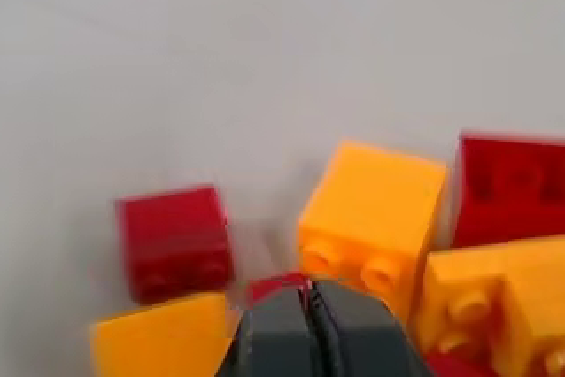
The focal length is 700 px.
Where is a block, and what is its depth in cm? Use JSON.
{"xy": [371, 218], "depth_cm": 17.8}
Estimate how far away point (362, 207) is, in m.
0.180
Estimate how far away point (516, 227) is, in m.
0.183
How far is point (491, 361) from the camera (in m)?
0.173
